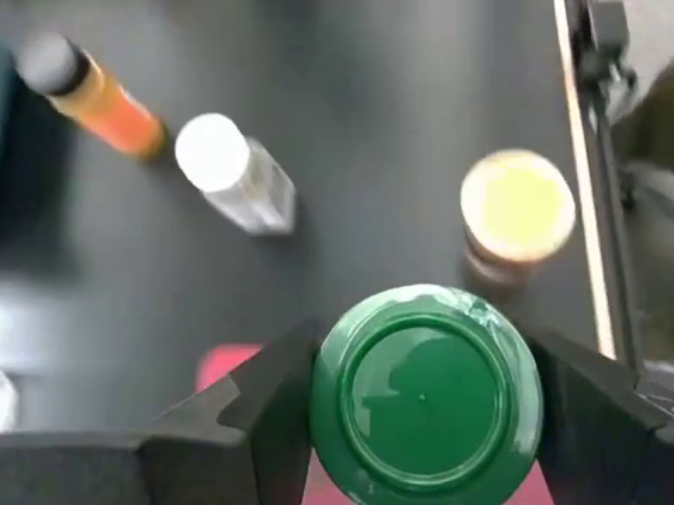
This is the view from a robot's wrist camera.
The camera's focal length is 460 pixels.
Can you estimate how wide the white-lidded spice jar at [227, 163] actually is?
52 mm
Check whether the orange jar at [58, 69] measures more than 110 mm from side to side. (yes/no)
no
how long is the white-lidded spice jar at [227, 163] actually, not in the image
115 mm
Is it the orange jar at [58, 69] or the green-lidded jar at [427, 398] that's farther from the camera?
the orange jar
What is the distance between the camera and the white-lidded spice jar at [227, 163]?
291 mm
